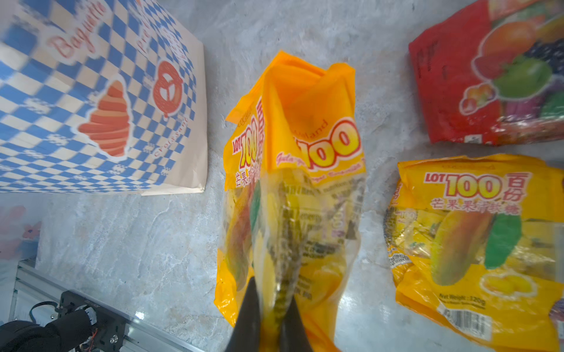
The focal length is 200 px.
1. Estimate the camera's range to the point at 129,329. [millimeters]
400 millimeters.
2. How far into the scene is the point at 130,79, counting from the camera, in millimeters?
188 millimeters.
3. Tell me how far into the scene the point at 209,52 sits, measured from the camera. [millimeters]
384 millimeters.
